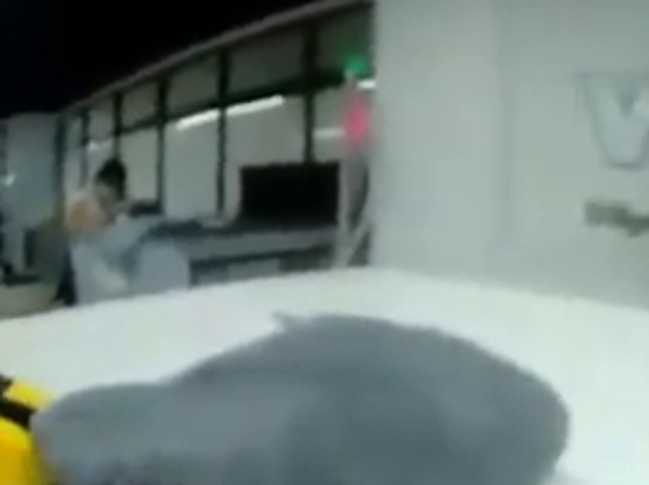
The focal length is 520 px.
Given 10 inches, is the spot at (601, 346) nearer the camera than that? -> No
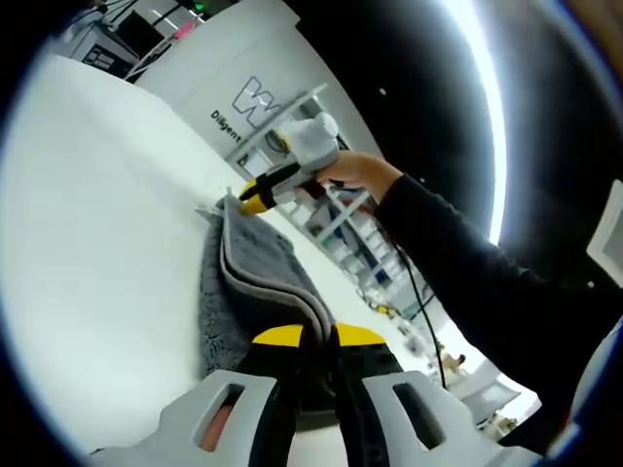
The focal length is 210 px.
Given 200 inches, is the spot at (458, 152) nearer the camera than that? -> Yes
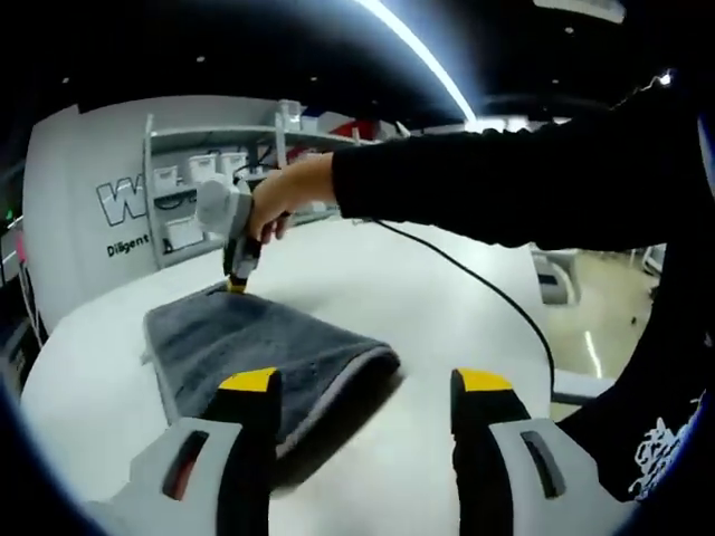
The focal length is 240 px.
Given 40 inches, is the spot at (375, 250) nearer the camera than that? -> Yes
